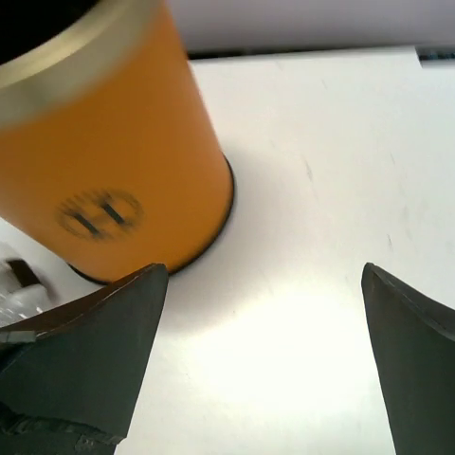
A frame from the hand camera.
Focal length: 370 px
[request] Lateral offset, tool tip to the orange bin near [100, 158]? Reply in plain English.
[reply] I need to move sideways to line up with the orange bin, and the move is 12.2 cm to the left.
[request] What forward distance along the tool axis separates the fingertips from the orange bin? Reply in plain English.
[reply] The orange bin lies ahead of the gripper tips, along the gripper axis, by 12.6 cm.
